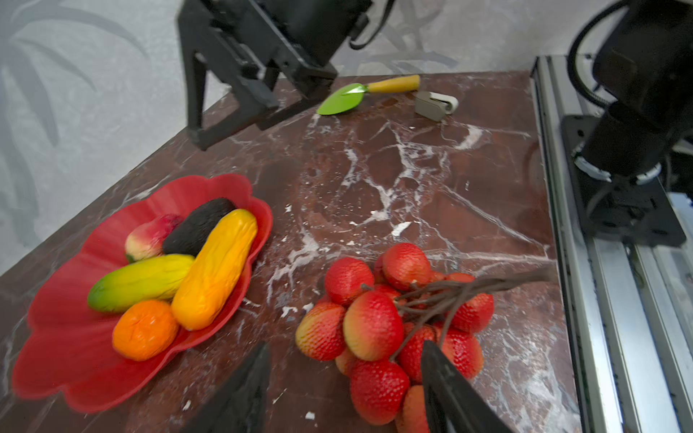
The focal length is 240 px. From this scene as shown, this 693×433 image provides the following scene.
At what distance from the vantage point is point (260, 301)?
0.264 meters

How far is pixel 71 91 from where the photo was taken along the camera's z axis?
428 mm

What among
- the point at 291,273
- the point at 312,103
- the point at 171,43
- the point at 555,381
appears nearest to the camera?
the point at 555,381

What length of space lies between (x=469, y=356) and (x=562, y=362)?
83 millimetres

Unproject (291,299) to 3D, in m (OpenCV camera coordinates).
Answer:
(-0.058, 0.084, 0.259)

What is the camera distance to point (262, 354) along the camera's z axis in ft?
0.280

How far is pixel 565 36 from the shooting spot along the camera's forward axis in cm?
45.2

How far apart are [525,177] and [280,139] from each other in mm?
398

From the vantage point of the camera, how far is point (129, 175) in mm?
483

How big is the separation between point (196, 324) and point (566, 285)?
344mm

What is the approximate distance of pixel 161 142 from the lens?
0.552m

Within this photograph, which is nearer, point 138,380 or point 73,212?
point 138,380

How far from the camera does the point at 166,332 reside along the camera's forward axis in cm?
23.3

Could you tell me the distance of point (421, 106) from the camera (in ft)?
1.384

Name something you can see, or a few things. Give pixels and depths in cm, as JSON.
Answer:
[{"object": "small grey roller", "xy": [435, 105], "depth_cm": 39.8}]

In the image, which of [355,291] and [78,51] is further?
[78,51]

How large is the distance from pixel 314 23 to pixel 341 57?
53.2cm

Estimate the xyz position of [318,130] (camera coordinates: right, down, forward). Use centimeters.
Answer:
(-5.1, -15.3, 46.6)
